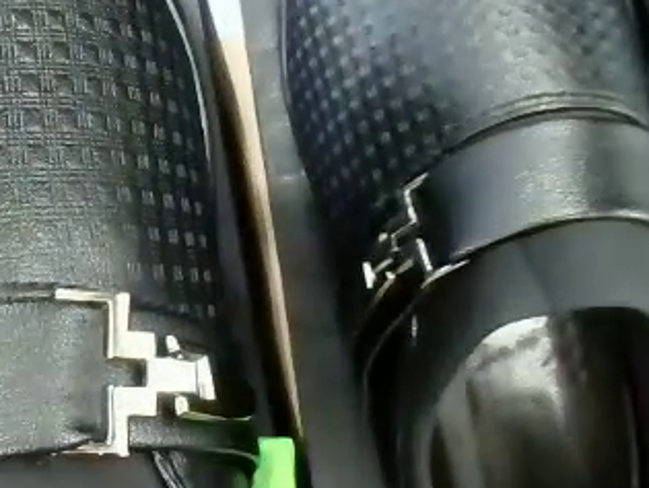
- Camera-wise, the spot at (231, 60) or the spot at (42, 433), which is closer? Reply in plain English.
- It looks like the spot at (42, 433) is nearer.
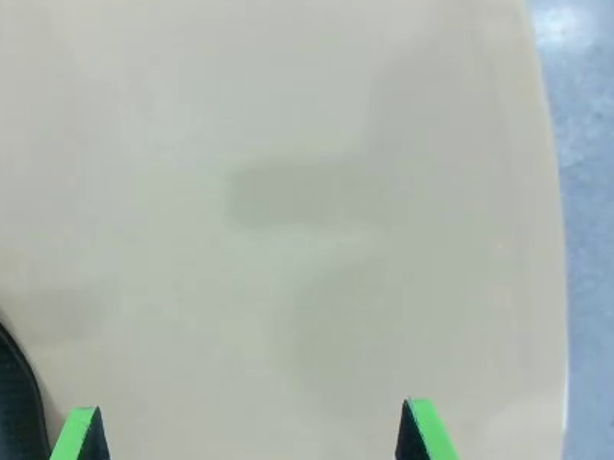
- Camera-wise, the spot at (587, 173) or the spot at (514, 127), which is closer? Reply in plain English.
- It looks like the spot at (514, 127) is nearer.
